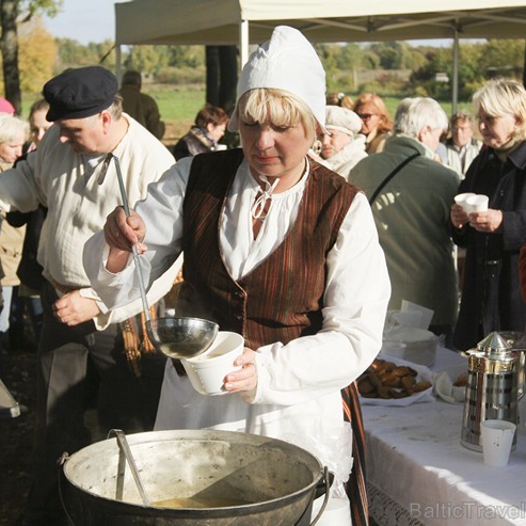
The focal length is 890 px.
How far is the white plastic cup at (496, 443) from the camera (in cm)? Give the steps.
Endpoints: (498, 420), (498, 467)
Real size ≈ 11.5 cm
Size in the image = 467 − 420 = 47 px
Distance = focal length × real size / size in the image = 890 × 11.5 / 47 = 217.8 cm
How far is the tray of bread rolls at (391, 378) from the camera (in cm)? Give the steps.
Endpoints: (357, 381), (432, 381)
Real size ≈ 22.2 cm
Size in the image = 432 − 357 = 75 px
Distance = focal length × real size / size in the image = 890 × 22.2 / 75 = 263.4 cm
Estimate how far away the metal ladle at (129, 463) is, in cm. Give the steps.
Endpoints: (115, 429), (143, 505)
Real size ≈ 16.0 cm
Size in the image = √((143 − 115)² + (505 − 429)²) = 81 px
Distance = focal length × real size / size in the image = 890 × 16.0 / 81 = 175.8 cm
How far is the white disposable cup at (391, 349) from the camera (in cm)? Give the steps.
Endpoints: (381, 346), (405, 351)
Real size ≈ 8.3 cm
Size in the image = √((405 − 381)² + (351 − 346)²) = 25 px
Distance = focal length × real size / size in the image = 890 × 8.3 / 25 = 295.5 cm
